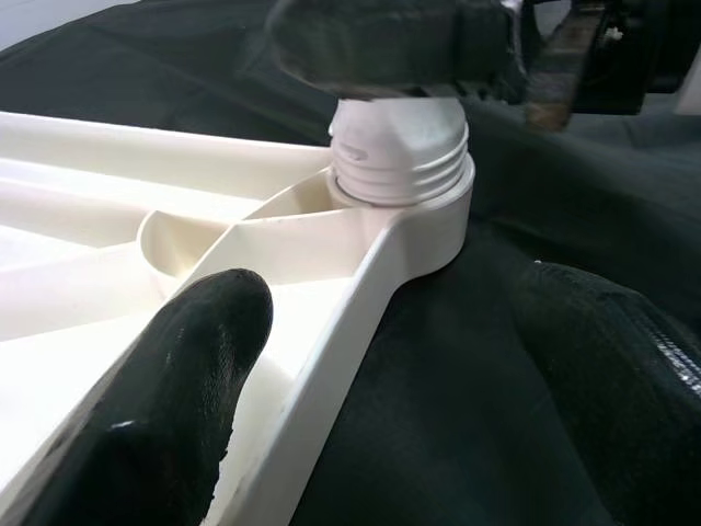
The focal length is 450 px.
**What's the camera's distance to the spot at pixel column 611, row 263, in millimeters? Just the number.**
178

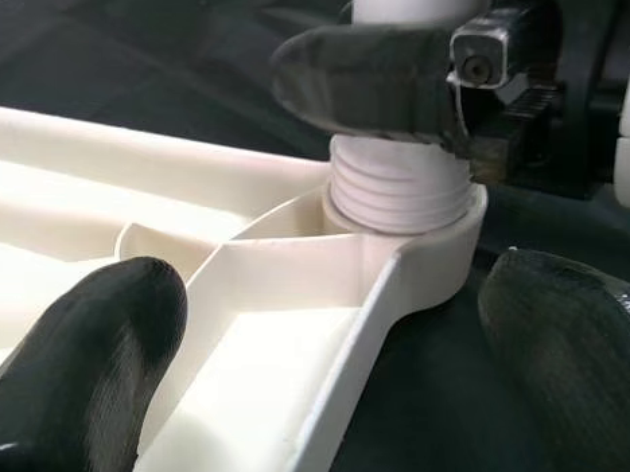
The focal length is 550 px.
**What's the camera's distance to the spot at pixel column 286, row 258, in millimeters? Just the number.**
162

